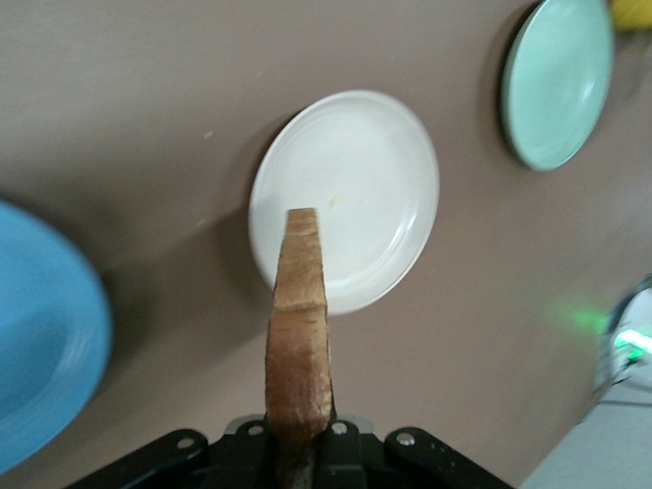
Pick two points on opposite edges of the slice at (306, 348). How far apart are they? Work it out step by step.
Physical size: about 1.8 cm
Edge pixels: (266, 348), (329, 348)
Apparent size = 329 - 266 = 63 px
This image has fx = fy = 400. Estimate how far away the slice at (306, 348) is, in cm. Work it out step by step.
Distance from the camera = focal length * physical size / apparent size = 400 * 1.8 / 63 = 11.4 cm
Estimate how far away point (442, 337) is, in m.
0.518
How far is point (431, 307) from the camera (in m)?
0.489
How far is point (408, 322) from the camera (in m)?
0.474
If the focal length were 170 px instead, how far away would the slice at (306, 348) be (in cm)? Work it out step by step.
Distance from the camera = focal length * physical size / apparent size = 170 * 1.8 / 63 = 4.9 cm
